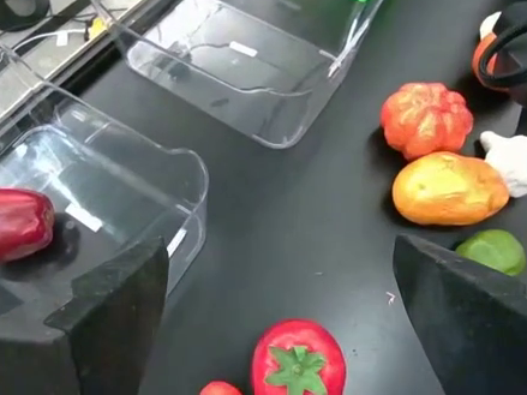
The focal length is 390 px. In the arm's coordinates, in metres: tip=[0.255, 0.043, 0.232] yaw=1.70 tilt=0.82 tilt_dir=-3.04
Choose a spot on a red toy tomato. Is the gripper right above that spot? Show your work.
Red toy tomato: pixel (299, 365)
Going straight down, the gripper lands at: (254, 337)
Error right in the picture ~ 0.027 m
Error up in the picture ~ -0.024 m
Picture right, in the arm's axes = (cos(yaw), sin(yaw)) = (cos(1.70), sin(1.70)) = (-0.129, 0.992)
Picture up, in the arm's axes = (-sin(yaw), cos(yaw)) = (-0.992, -0.129)
Move = error right * picture right + error up * picture up = 0.027 * (-0.129, 0.992) + (-0.024) * (-0.992, -0.129) = (0.020, 0.030) m
Target = tip + move = (0.255, 0.043) + (0.020, 0.030) = (0.275, 0.073) m
Distance to move = sqrt(0.020**2 + 0.030**2) = 0.036 m
Lined up (within 0.02 m)? 0.036 >= 0.02, so no
